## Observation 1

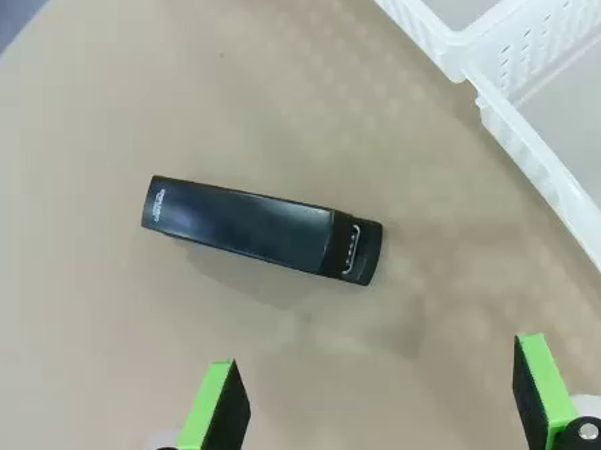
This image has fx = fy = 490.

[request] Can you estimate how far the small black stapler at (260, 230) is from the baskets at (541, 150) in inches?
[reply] 4.6
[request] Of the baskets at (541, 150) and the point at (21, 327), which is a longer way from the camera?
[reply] point at (21, 327)
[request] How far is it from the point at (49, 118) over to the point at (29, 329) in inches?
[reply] 6.0
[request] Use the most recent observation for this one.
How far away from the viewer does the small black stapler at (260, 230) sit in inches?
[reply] 8.2
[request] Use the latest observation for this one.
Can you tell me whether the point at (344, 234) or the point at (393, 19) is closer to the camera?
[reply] point at (344, 234)
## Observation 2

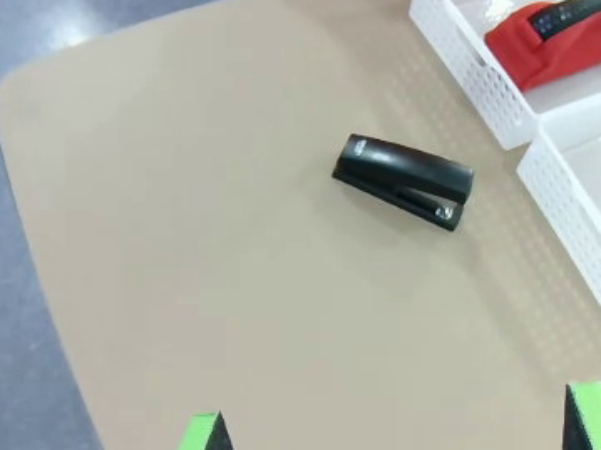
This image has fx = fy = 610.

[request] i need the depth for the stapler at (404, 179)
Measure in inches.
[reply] 19.5
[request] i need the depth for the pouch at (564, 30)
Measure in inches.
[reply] 20.9
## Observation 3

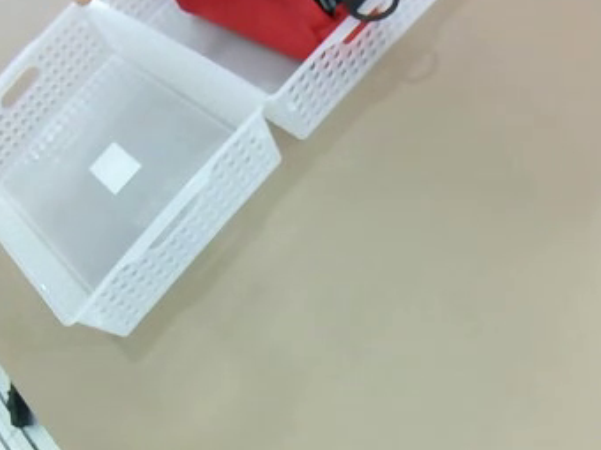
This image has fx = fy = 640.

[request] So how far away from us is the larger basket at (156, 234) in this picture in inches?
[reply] 17.2
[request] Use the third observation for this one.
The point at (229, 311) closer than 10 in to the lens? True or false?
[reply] false
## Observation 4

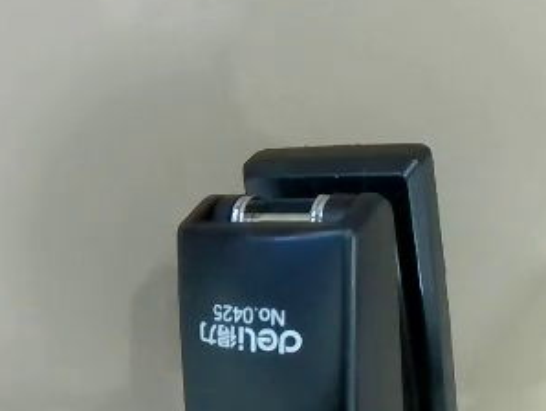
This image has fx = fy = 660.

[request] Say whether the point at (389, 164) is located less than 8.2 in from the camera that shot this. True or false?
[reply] true
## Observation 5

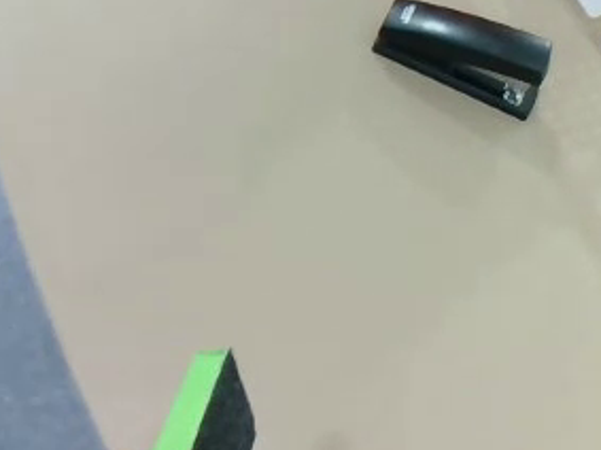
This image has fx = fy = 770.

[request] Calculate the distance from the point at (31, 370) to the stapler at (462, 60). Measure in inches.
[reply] 43.2
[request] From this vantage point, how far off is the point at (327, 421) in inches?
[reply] 17.6
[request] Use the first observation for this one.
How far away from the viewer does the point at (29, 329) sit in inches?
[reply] 12.2
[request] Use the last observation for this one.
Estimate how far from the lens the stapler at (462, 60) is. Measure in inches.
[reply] 19.2
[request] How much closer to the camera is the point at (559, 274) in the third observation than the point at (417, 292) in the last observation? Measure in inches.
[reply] 2.8
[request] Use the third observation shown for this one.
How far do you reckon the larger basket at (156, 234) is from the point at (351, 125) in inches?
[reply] 7.1
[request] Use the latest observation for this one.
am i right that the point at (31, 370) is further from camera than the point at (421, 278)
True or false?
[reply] true
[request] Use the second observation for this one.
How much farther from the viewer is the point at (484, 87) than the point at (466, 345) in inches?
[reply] 3.1
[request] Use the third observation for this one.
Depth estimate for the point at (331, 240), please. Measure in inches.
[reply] 18.5
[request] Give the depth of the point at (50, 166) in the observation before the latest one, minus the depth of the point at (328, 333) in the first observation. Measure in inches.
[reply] -4.4
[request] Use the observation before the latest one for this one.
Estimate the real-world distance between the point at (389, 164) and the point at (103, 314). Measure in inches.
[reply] 3.2
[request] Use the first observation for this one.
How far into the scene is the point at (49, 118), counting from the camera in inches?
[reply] 12.7
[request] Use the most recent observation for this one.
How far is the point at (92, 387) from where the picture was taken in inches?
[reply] 17.4
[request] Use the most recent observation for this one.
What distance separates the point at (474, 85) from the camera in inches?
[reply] 20.0
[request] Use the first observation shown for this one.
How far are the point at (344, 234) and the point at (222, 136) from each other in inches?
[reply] 4.5
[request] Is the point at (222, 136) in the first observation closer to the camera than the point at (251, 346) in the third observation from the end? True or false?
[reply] true
